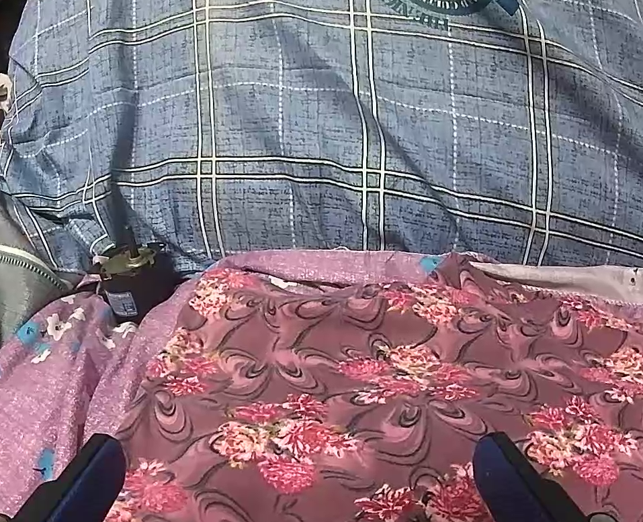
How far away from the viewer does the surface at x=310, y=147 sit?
32.7 cm
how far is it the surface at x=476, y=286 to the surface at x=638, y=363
13.7 cm
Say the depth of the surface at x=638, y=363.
21.1 cm
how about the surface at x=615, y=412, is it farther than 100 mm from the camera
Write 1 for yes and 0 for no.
1
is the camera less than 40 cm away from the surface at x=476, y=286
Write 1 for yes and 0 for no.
1
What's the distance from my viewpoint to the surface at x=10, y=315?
27.2 cm
